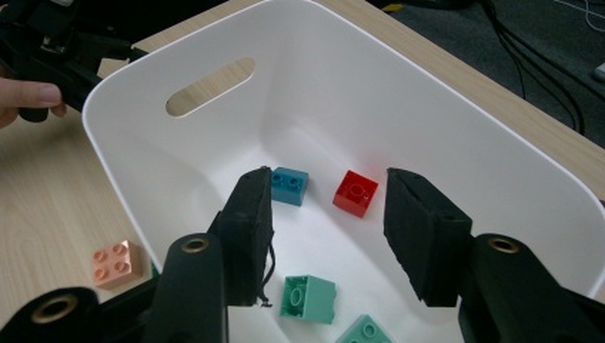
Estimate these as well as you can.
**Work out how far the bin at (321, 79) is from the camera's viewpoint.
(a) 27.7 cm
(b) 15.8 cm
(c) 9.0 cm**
a

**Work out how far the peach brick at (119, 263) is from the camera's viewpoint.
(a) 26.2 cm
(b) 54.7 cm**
a

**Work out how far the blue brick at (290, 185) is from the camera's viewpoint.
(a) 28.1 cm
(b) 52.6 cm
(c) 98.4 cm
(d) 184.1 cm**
a

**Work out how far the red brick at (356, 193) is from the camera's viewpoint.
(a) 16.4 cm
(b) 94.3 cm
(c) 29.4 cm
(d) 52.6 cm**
c

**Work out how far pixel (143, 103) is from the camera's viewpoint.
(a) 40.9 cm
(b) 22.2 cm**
b

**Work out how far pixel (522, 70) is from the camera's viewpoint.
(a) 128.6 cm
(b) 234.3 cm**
a

